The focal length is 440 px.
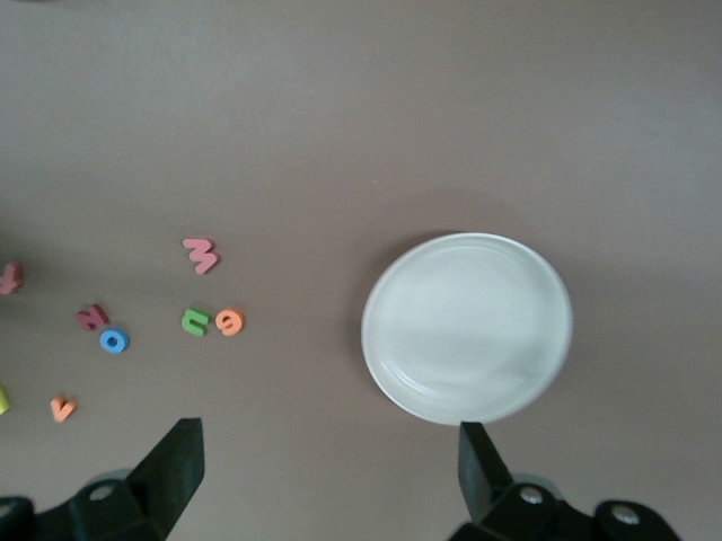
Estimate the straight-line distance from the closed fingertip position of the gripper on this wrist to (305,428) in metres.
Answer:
0.335

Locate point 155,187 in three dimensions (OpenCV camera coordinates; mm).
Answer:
(-196, -80, 407)

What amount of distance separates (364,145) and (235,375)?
27.0 cm

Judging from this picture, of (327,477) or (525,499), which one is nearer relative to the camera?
(525,499)

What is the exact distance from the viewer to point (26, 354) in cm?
45.5

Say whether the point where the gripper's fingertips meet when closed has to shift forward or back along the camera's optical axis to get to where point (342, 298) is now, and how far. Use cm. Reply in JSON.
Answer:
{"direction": "forward", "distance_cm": 27.0}

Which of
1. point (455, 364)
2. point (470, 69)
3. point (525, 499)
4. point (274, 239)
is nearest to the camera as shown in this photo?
point (525, 499)

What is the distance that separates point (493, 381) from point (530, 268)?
12.6 centimetres

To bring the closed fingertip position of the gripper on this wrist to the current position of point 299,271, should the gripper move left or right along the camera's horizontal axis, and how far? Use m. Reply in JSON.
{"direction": "left", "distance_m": 0.052}

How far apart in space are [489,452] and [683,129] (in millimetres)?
405

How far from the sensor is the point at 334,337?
44.6 centimetres

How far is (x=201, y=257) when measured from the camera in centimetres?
41.7

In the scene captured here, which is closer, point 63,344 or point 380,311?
point 380,311

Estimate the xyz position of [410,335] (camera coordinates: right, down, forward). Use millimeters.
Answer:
(46, 63, 439)

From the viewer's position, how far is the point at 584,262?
421 mm

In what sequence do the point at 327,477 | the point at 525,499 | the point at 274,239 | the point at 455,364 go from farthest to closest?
the point at 327,477 → the point at 455,364 → the point at 274,239 → the point at 525,499

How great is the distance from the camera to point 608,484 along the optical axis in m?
0.488

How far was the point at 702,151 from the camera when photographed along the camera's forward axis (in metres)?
0.392

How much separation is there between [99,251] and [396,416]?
0.345m

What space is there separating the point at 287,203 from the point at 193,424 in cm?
29.1

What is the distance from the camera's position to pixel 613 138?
0.390 m

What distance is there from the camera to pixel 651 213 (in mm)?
408

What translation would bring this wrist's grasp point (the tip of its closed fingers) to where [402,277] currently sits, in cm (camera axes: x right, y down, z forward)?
(4.7, -5.4, 25.2)

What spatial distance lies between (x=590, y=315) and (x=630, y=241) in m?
0.080

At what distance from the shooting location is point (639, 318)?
1.430ft

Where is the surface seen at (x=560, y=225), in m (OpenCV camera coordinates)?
(0.186, -0.044, 0.412)

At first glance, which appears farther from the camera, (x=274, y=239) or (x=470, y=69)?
(x=274, y=239)
